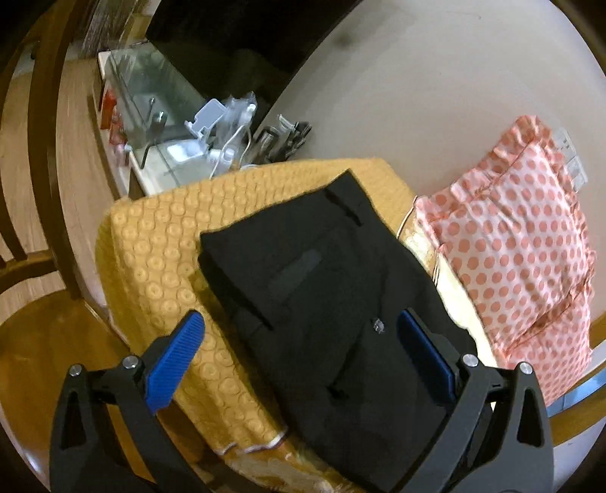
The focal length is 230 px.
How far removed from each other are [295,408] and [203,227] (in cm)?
11.9

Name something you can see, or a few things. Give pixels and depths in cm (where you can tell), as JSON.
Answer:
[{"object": "pink polka-dot pillow", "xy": [519, 235]}, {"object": "yellow textured blanket", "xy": [163, 242], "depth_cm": 11.9}, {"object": "cluttered glass-topped side table", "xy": [170, 125]}]

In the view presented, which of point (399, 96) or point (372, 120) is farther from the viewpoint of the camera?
point (372, 120)

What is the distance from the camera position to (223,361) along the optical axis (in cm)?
10.6

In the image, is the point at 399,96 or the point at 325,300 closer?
the point at 325,300

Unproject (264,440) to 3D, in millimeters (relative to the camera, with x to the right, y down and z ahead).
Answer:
(-20, 104, 93)

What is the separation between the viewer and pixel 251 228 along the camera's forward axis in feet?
0.46

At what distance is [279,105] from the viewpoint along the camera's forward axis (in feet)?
2.17

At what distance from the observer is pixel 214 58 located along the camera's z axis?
511 mm

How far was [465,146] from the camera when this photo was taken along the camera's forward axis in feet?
1.42

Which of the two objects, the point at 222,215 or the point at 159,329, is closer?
the point at 159,329

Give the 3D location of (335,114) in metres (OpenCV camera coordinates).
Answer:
(0.097, -0.384, 0.588)

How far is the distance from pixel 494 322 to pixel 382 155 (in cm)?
52.1

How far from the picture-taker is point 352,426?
0.316 ft

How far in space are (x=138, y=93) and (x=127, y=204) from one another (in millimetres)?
995

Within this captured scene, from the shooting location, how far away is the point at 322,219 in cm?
18.7

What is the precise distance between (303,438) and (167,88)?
1266mm

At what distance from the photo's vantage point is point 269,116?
2.057ft
